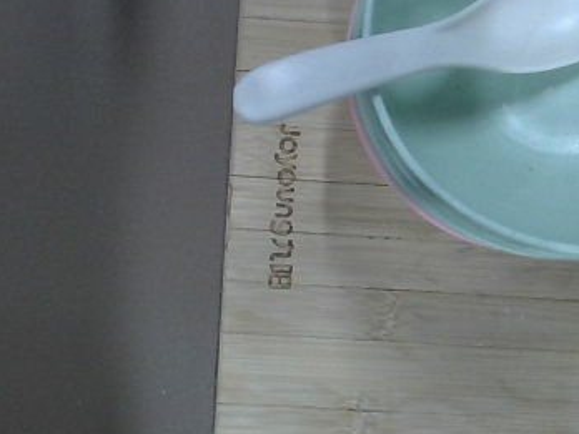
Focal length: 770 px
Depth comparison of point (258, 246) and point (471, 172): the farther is point (258, 246).
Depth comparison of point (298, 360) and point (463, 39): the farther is point (298, 360).
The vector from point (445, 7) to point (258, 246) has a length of 124 mm.
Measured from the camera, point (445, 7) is 278 mm away.
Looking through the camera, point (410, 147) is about 258 mm away.
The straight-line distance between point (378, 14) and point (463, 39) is 30 mm.
